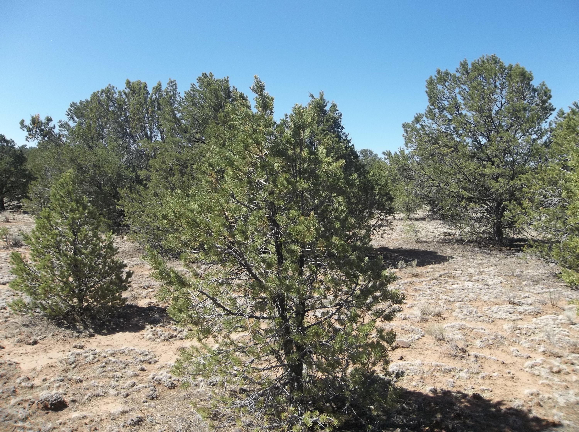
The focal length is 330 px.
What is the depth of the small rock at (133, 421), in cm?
419.9
